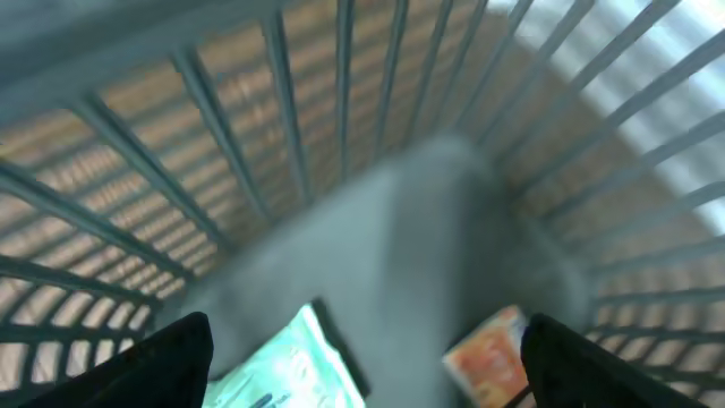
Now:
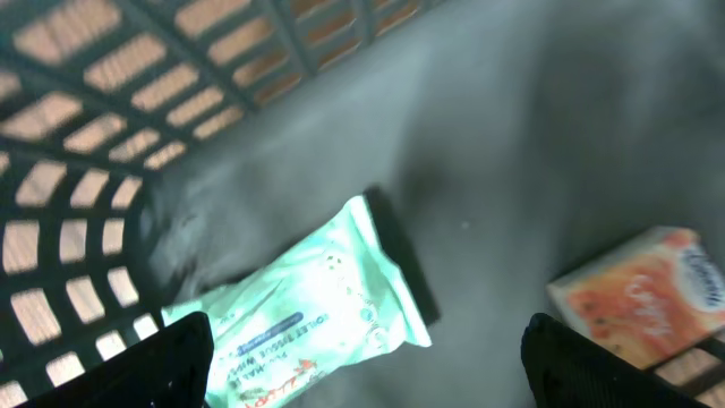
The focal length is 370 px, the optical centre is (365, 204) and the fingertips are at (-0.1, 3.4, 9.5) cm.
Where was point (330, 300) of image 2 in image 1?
[291, 382]
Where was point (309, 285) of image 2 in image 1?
[276, 371]
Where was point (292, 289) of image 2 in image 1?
[264, 376]
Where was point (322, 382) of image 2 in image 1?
out of view
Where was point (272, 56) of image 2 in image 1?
[246, 214]
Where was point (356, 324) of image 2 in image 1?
[310, 397]
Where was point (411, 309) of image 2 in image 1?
[349, 384]
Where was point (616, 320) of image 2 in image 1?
[483, 371]
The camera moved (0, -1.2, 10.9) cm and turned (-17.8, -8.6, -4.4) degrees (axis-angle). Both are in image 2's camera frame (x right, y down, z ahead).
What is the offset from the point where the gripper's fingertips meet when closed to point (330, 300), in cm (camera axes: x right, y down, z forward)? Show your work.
In image 1: (291, 382)
Lens distortion: small
Corrected for the turn = (291, 382) rotated by (17.8, 8.6, 4.4) degrees = (344, 250)
Shift in y = 250 − 300 = -50 px
Pixels from centre = 250 − 204 = 46 px
Depth = (focal length × move down − pixels from centre × move ahead) / shift = (370 × (-1.2) − 46 × 10.9) / (-50) = (-444 − 501.4) / (-50) = -945.4 / (-50) = 18.9 cm
Right of the camera = (x − centre x) × depth / focal length = (330 − 365) × 18.9 / 370 = -1.8 cm
Down from the camera = (y − centre y) × depth / focal length = (300 − 204) × 18.9 / 370 = 4.9 cm
From the fingertips = (right, down, depth) − fingertips = (-1.8, 4.9, 18.9) − (-0.1, 3.4, 9.5) = (-1.7, 1.5, 9.4) cm
Between the fingers? no
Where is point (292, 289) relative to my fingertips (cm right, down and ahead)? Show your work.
In image 1: (264, 376)
Lens distortion: small
Corrected for the turn = (264, 376) rotated by (17.8, 8.6, 4.4) degrees = (321, 242)
Shift in y = 242 − 289 = -47 px
Pixels from centre = 242 − 204 = 38 px
Depth = (focal length × move down − pixels from centre × move ahead) / shift = (370 × (-1.2) − 38 × 10.9) / (-47) = (-444 − 414.2) / (-47) = -858.2 / (-47) = 18.3 cm
Right of the camera = (x − centre x) × depth / focal length = (292 − 365) × 18.3 / 370 = -3.6 cm
Down from the camera = (y − centre y) × depth / focal length = (289 − 204) × 18.3 / 370 = 4.2 cm
From the fingertips = (right, down, depth) − fingertips = (-3.6, 4.2, 18.3) − (-0.1, 3.4, 9.5) = (-3.5, 0.8, 8.8) cm
Between the fingers? no
